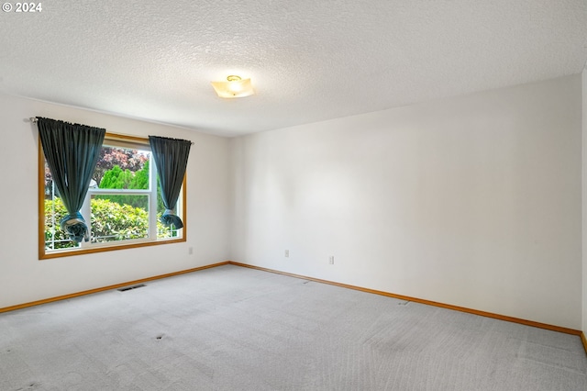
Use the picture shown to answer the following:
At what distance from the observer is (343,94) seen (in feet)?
11.6

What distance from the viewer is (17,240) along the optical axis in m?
3.58

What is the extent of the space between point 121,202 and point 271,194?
7.58ft

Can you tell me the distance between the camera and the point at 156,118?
4.68 meters

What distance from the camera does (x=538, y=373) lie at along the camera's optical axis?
2.27m

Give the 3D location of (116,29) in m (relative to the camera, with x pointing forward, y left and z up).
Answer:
(2.19, 1.24, 1.16)

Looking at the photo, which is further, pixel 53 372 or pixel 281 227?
pixel 281 227

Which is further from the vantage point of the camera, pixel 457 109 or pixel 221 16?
pixel 457 109

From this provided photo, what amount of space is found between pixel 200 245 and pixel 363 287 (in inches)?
115

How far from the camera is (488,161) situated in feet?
11.1

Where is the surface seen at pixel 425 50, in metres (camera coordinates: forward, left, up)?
(2.47, -1.05, 1.16)

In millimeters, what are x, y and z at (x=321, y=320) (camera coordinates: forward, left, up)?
(3229, -290, -1299)

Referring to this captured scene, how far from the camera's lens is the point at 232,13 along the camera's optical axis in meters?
1.97

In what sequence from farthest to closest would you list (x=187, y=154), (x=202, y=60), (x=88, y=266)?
1. (x=187, y=154)
2. (x=88, y=266)
3. (x=202, y=60)

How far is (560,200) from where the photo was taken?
3.00 m

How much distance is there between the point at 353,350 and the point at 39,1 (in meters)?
3.25

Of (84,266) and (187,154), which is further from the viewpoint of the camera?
(187,154)

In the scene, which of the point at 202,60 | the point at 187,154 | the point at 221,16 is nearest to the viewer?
the point at 221,16

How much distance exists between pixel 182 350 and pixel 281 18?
104 inches

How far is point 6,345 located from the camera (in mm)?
2646

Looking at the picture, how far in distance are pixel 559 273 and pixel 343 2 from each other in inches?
125

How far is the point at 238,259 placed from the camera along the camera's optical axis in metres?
5.92

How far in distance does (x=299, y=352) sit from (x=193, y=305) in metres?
1.66
